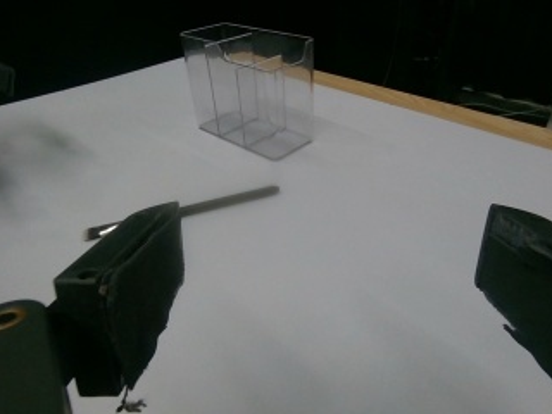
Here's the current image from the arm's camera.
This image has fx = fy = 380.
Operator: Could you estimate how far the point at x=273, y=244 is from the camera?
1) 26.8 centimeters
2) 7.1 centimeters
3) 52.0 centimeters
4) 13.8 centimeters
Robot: 1
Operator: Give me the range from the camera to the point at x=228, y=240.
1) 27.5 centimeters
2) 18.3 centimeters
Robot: 1
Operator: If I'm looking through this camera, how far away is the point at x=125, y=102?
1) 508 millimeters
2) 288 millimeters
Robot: 1
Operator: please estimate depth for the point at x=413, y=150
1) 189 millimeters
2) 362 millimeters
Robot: 2
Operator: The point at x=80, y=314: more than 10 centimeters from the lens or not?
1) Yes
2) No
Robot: 2
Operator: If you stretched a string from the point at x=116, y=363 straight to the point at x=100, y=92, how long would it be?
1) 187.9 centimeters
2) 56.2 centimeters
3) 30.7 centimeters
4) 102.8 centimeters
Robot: 2
